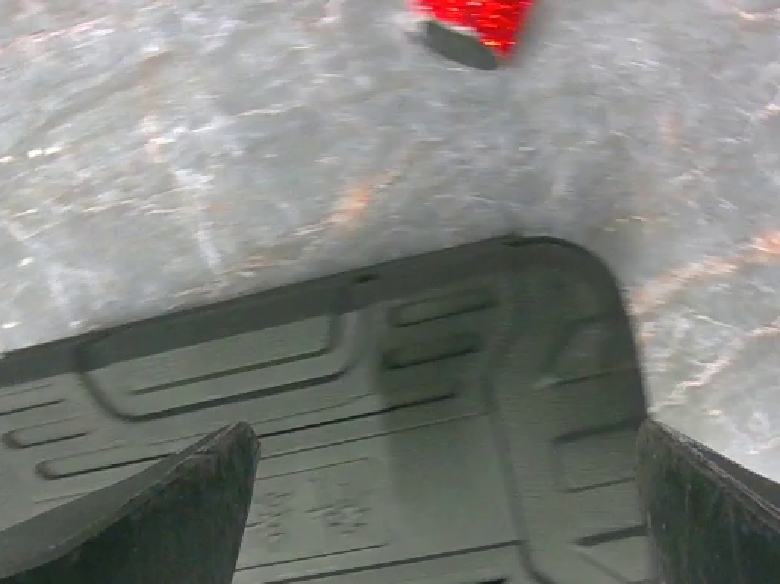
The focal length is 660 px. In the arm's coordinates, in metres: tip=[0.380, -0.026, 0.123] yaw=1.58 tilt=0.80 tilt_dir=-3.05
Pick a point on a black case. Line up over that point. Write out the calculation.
Black case: at (427, 374)
Where the gripper would land: (460, 404)
Gap right in the picture ≈ -0.010 m
Gap up in the picture ≈ 0.009 m
Picture right, in the arm's axes = (cos(yaw), sin(yaw)) = (cos(1.58), sin(1.58)) = (-0.009, 1.000)
Picture up, in the arm's axes = (-sin(yaw), cos(yaw)) = (-1.000, -0.009)
Move = gap right * picture right + gap up * picture up = -0.010 * (-0.009, 1.000) + 0.009 * (-1.000, -0.009) = (-0.009, -0.010) m
Target = tip + move = (0.380, -0.026) + (-0.009, -0.010) = (0.371, -0.036) m
Distance to move = sqrt((-0.009)^2 + (-0.010)^2) = 0.013 m
Lined up before moving (within 0.02 m)? 0.013 < 0.02, so yes
